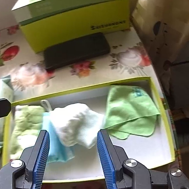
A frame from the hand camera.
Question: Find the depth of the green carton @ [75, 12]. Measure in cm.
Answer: The camera is 31.7 centimeters from the green carton @ [75, 12].

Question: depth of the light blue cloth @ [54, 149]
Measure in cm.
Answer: I'd estimate 22.6 centimeters.

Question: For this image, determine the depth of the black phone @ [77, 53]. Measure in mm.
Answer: About 354 millimeters.

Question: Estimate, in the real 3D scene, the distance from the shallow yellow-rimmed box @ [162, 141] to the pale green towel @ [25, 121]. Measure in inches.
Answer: It's about 9.4 inches.

